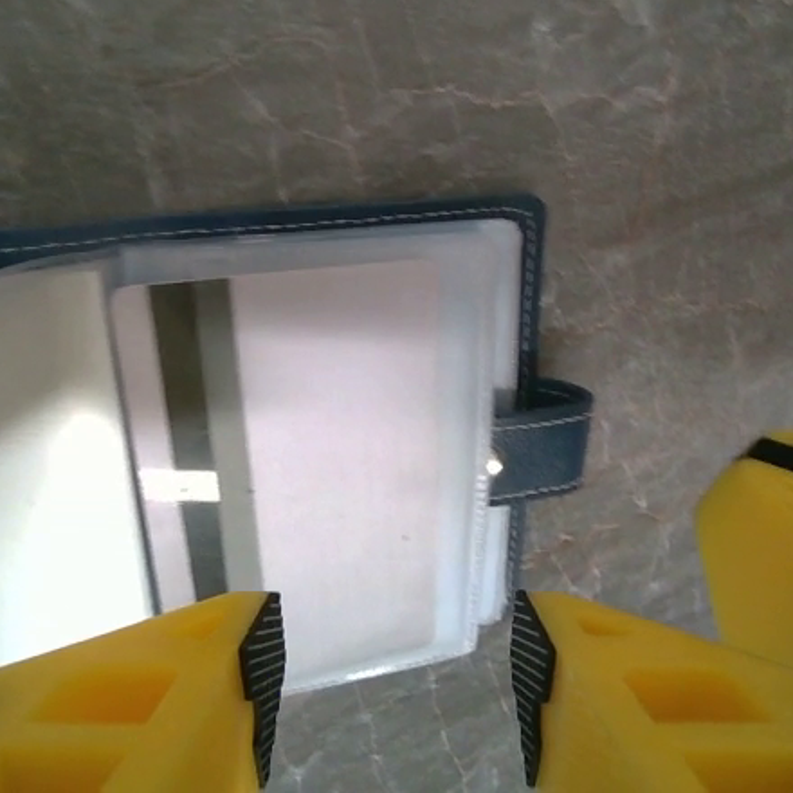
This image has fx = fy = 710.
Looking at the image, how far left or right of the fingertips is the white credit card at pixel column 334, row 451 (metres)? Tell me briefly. Looks like 0.012 meters to the left.
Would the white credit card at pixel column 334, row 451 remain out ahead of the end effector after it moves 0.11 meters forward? No.
